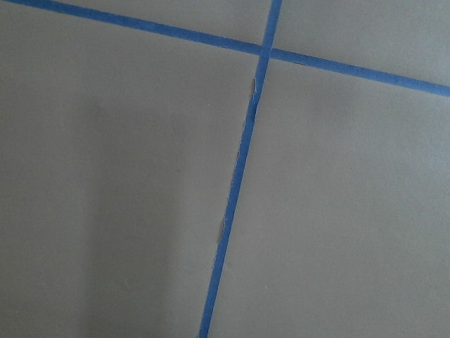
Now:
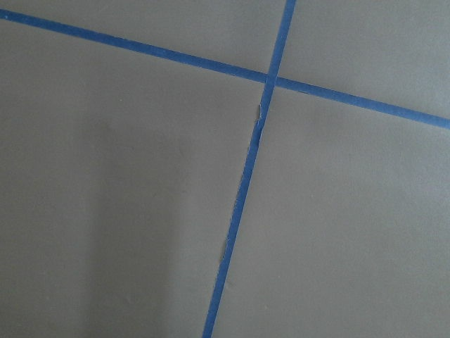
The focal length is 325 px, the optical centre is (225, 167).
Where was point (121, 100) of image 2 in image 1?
[110, 78]
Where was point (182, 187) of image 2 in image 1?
[177, 167]
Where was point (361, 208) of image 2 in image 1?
[363, 183]
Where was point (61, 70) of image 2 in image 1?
[47, 48]
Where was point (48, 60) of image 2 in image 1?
[33, 39]
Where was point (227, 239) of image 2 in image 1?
[225, 218]
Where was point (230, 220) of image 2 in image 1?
[228, 199]
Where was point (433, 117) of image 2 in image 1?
[436, 85]
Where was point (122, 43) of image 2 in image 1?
[109, 18]
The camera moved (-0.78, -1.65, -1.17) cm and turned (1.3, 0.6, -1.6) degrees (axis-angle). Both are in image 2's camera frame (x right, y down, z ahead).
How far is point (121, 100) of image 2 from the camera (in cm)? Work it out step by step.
In image 1: (110, 78)
Lens distortion: small
Corrected for the turn = (110, 78) rotated by (-1.3, -0.6, 1.6) degrees = (109, 82)
Disparity in y = 82 - 100 = -18 px
Pixels from centre = 82 - 167 = -85 px
Depth = (focal length · move down - pixels from centre · move ahead) / disparity = (325 · (-1.65) - (-85) · (-1.17)) / (-18) = (-536.25 - 99.45) / (-18) = -635.7 / (-18) = 35.3 cm
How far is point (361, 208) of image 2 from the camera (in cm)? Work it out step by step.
In image 1: (363, 183)
Lens distortion: small
Corrected for the turn = (363, 183) rotated by (-1.3, -0.6, 1.6) degrees = (359, 194)
Disparity in y = 194 - 208 = -14 px
Pixels from centre = 194 - 167 = 27 px
Depth = (focal length · move down - pixels from centre · move ahead) / disparity = (325 · (-1.65) - 27 · (-1.17)) / (-14) = (-536.25 - (-31.59)) / (-14) = -504.66 / (-14) = 36.0 cm
